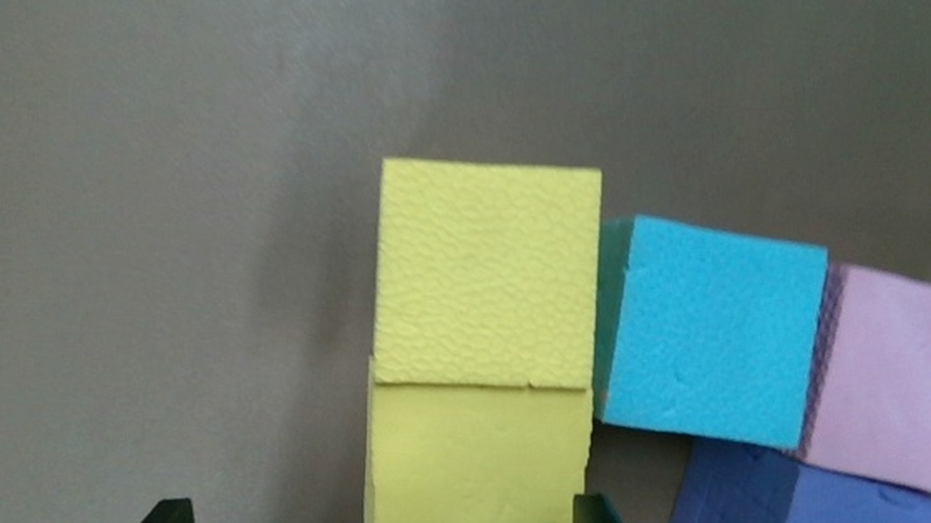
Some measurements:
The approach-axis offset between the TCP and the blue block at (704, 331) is 1.6 centimetres.
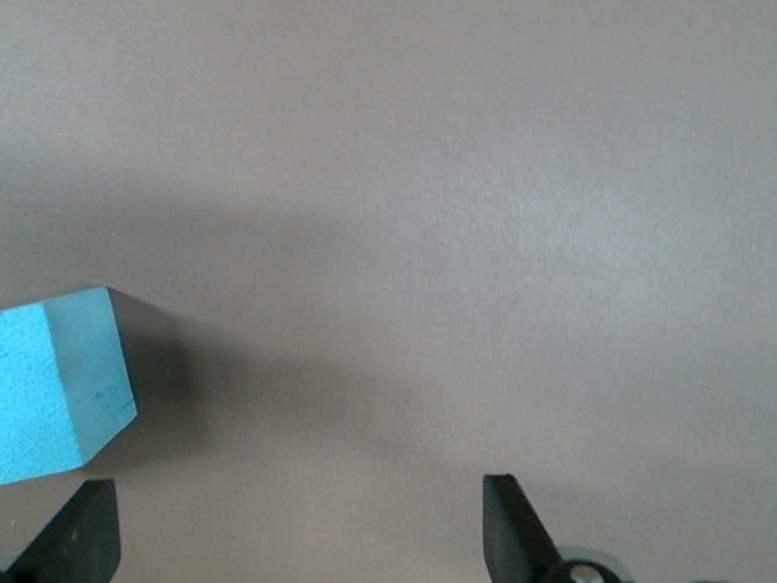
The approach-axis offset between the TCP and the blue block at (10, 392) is 5.2 centimetres.
